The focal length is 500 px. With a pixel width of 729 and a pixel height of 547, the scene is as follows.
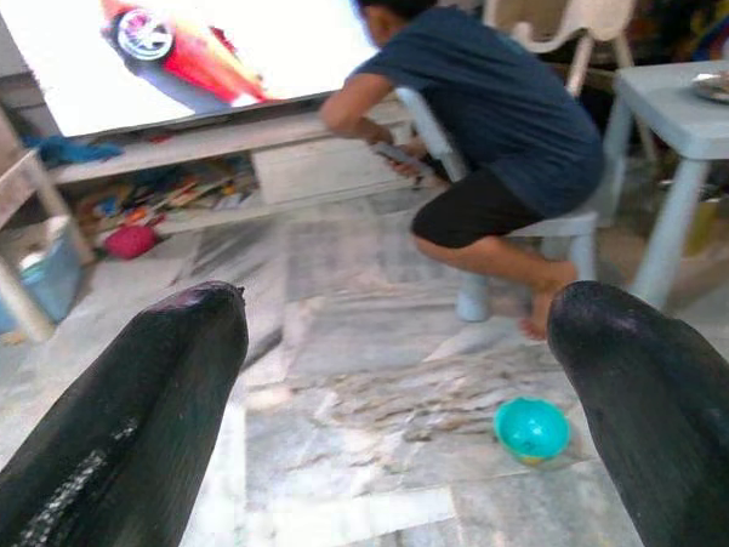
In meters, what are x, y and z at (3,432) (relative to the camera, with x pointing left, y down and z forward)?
(0.819, 0.361, 1.132)

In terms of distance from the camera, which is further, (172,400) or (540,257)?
(540,257)

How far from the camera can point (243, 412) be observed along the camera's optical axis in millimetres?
1086

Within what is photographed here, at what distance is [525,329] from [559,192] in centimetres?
34.8

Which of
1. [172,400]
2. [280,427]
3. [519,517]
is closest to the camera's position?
[172,400]

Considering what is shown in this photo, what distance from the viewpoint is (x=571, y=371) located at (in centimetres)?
9.7

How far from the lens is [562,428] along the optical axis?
0.890 m

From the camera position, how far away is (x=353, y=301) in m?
1.342

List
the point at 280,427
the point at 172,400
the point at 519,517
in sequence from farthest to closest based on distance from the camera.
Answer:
the point at 280,427
the point at 519,517
the point at 172,400

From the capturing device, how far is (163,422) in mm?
67

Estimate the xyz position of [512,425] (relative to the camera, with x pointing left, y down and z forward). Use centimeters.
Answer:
(-28.0, 28.7, 93.0)

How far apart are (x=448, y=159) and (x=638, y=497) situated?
999 millimetres

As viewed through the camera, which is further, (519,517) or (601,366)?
(519,517)

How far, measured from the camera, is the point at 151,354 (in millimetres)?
69

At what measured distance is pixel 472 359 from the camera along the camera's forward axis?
3.699ft

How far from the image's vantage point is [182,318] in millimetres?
79

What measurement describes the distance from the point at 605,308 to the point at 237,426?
1.070 metres

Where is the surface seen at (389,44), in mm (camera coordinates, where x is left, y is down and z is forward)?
(-47, -425, 921)

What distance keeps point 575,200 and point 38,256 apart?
4.543 feet

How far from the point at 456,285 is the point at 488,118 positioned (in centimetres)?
51.1

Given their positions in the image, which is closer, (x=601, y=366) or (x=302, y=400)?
(x=601, y=366)

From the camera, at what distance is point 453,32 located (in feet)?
2.961

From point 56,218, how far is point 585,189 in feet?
4.841
